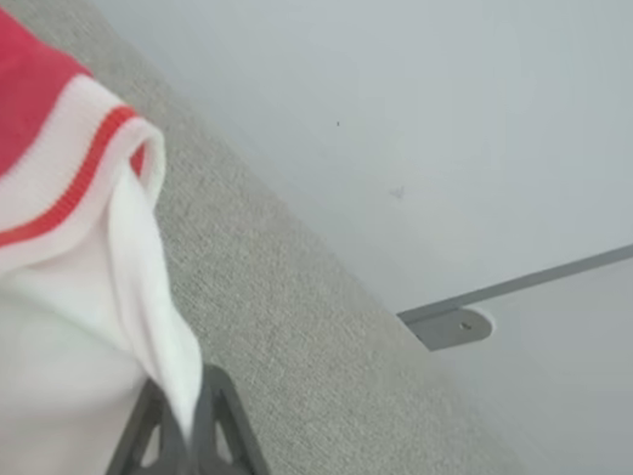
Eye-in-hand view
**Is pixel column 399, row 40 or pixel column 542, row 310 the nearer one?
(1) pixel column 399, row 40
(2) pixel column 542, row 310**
1

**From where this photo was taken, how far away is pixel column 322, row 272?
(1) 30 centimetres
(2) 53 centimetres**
1

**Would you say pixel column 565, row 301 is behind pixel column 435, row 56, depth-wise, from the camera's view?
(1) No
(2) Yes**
2

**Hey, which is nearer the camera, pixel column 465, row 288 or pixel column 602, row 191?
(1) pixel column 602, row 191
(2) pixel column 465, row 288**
1

